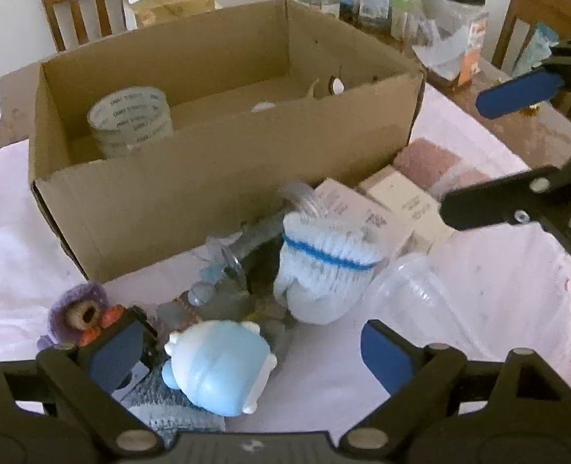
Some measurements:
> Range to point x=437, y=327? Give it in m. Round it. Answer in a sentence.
Its depth is about 0.25 m.
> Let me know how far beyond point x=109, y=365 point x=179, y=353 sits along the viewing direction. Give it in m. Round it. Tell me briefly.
Roughly 0.06 m farther from the camera.
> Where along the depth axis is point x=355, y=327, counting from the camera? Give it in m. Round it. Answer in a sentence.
That's 0.25 m.
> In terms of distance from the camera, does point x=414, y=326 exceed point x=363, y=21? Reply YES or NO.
NO
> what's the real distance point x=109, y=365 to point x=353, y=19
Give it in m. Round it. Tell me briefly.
Somewhere around 0.68 m.
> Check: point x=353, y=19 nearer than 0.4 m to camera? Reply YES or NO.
NO
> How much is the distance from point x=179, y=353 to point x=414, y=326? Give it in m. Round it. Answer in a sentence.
My estimate is 0.16 m.
